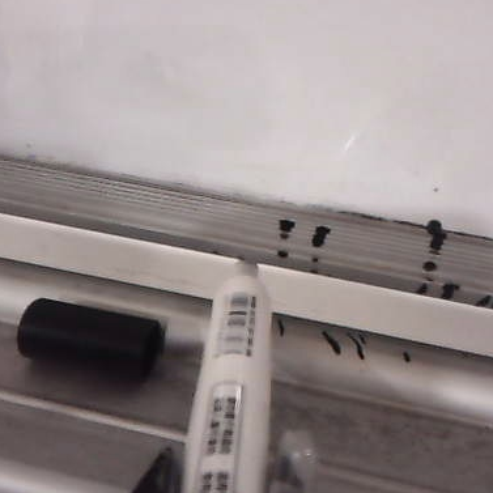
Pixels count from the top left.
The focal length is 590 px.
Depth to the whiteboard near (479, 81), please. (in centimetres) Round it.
13 centimetres
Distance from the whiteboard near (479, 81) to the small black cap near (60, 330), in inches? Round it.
4 inches
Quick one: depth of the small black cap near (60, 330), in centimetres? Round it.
15 centimetres
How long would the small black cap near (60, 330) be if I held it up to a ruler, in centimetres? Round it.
3 centimetres
